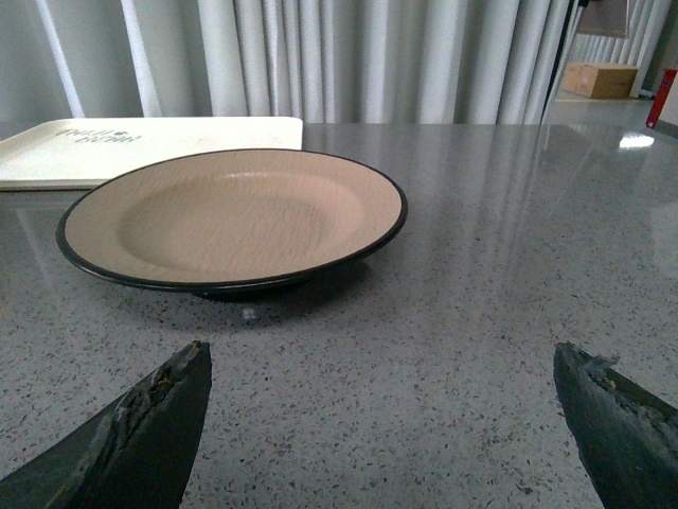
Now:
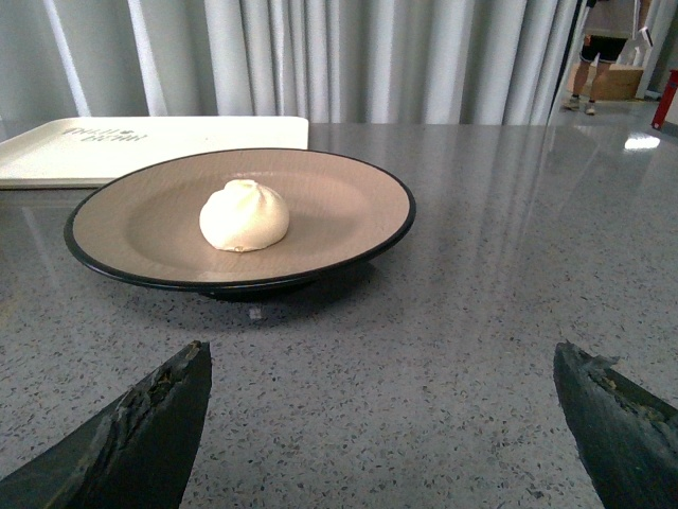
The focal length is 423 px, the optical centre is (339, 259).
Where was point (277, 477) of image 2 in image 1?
[268, 476]
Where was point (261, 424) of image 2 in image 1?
[253, 424]
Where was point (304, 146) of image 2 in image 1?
[298, 147]
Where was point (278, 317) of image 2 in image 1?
[270, 317]
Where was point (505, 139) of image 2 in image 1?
[499, 138]
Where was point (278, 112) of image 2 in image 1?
[272, 113]
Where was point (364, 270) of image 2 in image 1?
[357, 270]
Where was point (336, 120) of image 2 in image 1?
[330, 120]
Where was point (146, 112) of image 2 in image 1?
[140, 113]
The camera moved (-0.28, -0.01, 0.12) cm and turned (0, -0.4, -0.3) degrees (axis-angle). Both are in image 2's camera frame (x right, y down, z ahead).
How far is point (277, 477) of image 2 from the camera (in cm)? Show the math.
Same point in image 1: (268, 476)
Lens distortion: small
Without the rotation = (268, 476) rotated by (0, 0.4, 0.3) degrees = (270, 475)
Disparity in x = 270 - 277 = -7 px, too small to triangulate
Depth: about 16.6 cm
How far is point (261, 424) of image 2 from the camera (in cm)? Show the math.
Same point in image 1: (253, 424)
Lens distortion: small
Without the rotation = (253, 424) rotated by (0, 0.4, 0.3) degrees = (255, 423)
Disparity in x = 255 - 261 = -6 px, too small to triangulate
Depth: about 18.7 cm
